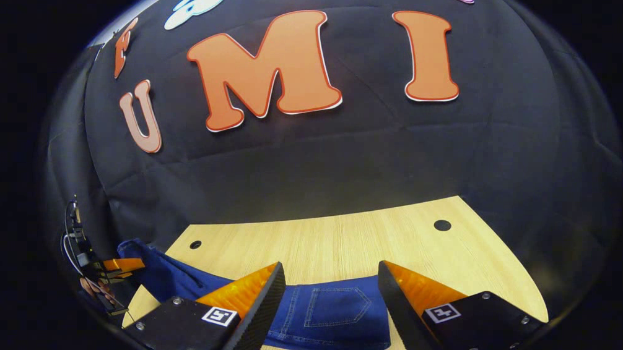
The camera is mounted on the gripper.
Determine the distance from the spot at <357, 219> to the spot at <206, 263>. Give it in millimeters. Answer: 528mm
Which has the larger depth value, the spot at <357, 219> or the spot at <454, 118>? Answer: the spot at <357, 219>
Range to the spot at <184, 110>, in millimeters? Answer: 471mm
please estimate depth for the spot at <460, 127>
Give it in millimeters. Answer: 417mm
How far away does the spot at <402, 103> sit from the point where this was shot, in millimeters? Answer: 414mm
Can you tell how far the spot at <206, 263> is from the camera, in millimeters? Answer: 523mm
